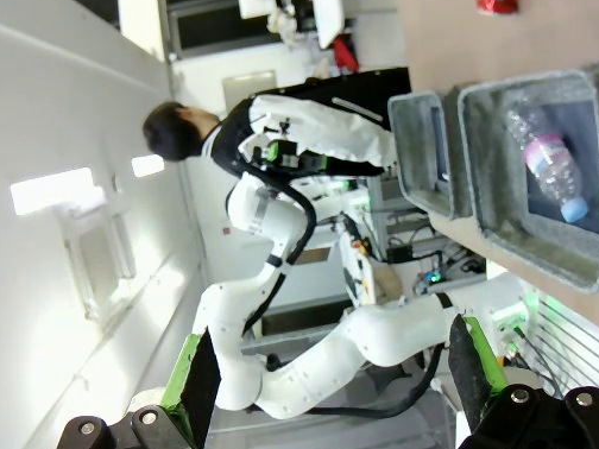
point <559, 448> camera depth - 0.08 meters
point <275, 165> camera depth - 0.82 meters
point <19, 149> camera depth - 2.12 meters
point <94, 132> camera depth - 3.20 meters
